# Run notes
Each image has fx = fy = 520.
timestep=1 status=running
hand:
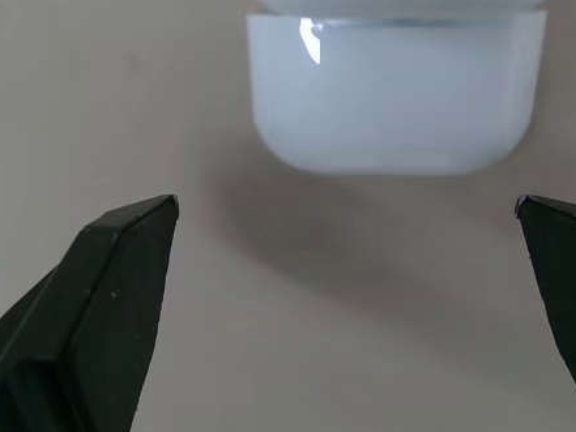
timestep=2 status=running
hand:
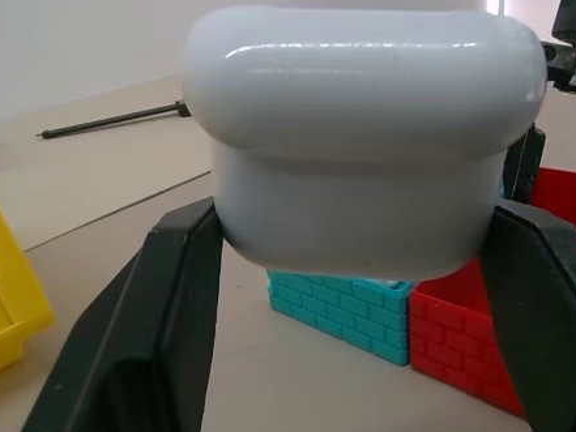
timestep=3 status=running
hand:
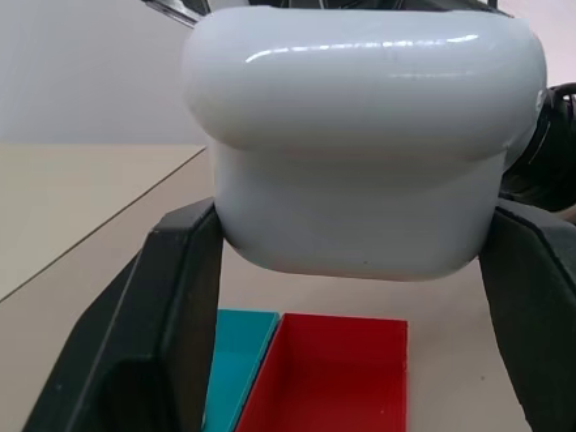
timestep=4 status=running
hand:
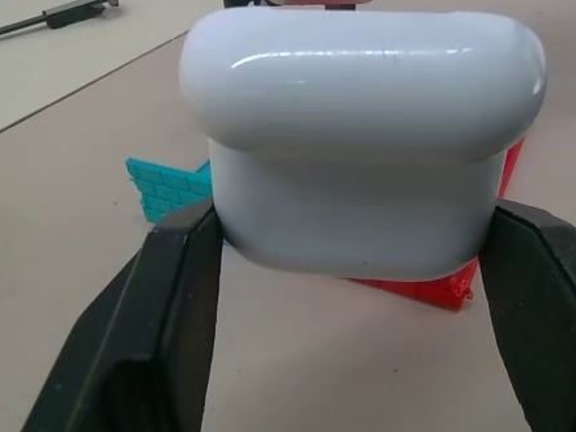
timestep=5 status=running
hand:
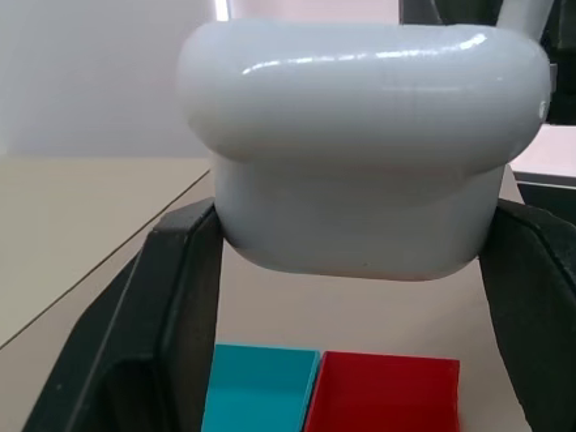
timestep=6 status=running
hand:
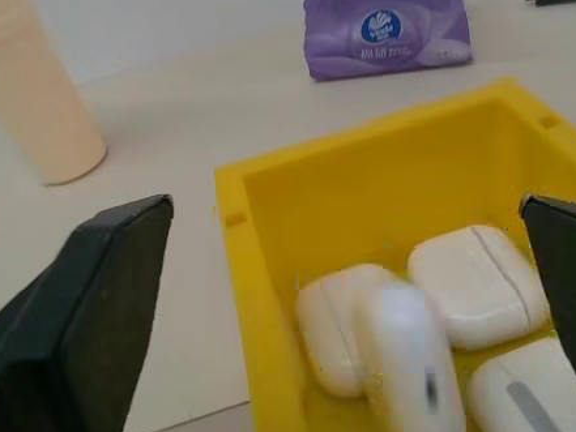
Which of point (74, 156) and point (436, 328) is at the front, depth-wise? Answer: point (436, 328)
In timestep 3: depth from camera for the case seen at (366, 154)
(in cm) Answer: 7.3
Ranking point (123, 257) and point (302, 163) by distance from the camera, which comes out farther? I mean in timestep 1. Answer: point (302, 163)
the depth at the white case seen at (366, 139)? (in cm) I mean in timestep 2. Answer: 7.3
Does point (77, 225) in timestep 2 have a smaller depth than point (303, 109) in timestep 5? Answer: No.
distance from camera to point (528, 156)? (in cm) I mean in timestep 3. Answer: 24.0
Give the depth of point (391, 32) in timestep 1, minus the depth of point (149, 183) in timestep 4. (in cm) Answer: -14.2
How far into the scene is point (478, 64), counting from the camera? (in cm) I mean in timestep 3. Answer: 6.6
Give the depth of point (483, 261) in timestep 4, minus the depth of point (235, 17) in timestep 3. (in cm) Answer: 2.4
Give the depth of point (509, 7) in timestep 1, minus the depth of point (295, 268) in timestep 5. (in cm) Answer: -2.1
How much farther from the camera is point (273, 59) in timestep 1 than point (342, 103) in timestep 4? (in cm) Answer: 2.1
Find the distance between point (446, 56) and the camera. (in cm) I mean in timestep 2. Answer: 6.9
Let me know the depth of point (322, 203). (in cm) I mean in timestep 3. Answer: 8.8
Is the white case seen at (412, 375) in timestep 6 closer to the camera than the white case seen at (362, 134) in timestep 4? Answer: No.
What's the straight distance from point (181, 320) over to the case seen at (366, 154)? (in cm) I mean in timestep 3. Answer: 3.4
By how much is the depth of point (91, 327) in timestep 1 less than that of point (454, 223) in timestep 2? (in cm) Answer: 2.2
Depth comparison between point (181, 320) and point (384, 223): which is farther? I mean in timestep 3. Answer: point (384, 223)
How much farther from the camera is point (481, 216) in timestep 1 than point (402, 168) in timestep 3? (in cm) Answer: 2.1
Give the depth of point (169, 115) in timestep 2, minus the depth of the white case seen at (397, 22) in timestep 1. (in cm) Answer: 49.5
